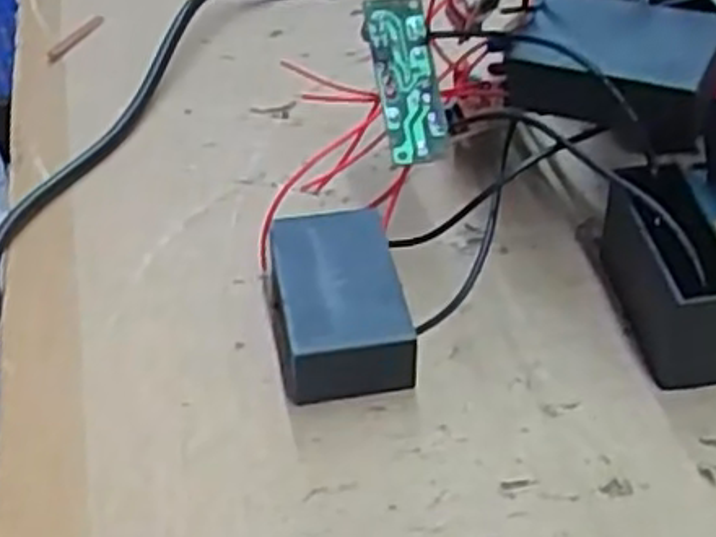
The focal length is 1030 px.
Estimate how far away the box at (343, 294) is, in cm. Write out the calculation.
Opposite edges: (346, 209), (346, 398)
True size ≈ 4.6 cm
Size in the image = 398 − 209 = 189 px
Depth = focal length × true size / size in the image = 1030 × 4.6 / 189 = 25.1 cm
